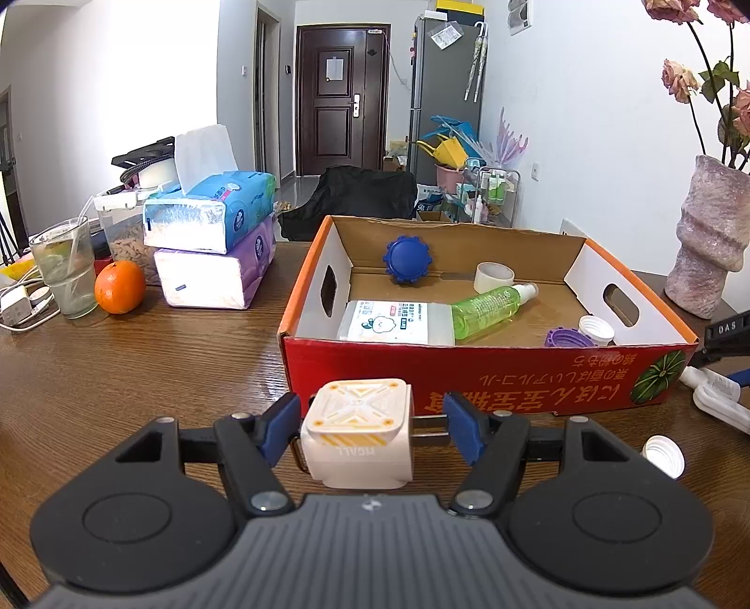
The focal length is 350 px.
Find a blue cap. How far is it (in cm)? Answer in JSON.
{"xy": [407, 258], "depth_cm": 37.3}
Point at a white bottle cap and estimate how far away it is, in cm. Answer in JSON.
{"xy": [592, 326], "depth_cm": 30.9}
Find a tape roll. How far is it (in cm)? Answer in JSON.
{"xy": [491, 276], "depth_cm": 39.7}
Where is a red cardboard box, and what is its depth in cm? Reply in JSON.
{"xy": [504, 368], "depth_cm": 20.0}
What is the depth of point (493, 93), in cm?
208.4
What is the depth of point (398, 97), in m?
3.81
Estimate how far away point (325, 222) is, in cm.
35.5
